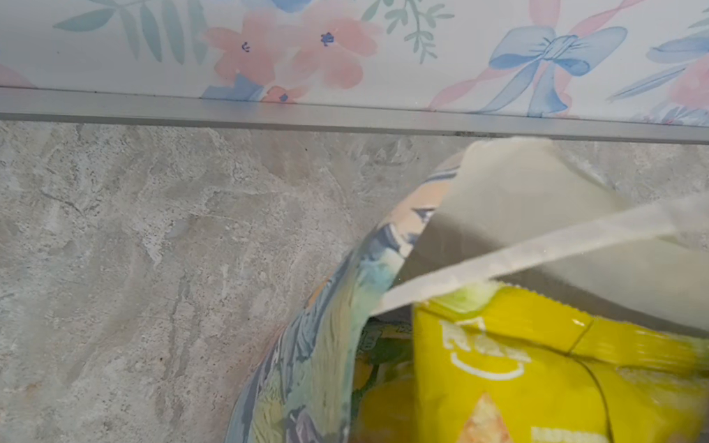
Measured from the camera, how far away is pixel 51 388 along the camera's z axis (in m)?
0.277

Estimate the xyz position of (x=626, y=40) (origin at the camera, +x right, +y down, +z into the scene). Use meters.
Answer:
(0.272, -0.167, 0.506)

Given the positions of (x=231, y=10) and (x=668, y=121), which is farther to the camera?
(x=668, y=121)

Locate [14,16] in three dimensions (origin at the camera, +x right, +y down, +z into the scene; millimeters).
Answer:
(-231, -128, 320)

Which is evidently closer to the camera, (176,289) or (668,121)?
(176,289)

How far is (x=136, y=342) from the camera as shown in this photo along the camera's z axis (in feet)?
1.006

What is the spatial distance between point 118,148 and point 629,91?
56.5 cm

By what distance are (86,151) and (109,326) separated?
128 millimetres

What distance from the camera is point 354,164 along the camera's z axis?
1.430ft

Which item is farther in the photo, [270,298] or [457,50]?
[457,50]

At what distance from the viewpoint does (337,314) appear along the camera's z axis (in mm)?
96

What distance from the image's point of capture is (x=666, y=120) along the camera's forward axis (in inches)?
26.71

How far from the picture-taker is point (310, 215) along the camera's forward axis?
39.7 cm

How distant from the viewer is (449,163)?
0.386ft

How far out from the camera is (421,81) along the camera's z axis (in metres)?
0.481

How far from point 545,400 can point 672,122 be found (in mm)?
708

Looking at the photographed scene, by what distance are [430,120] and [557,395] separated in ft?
1.312
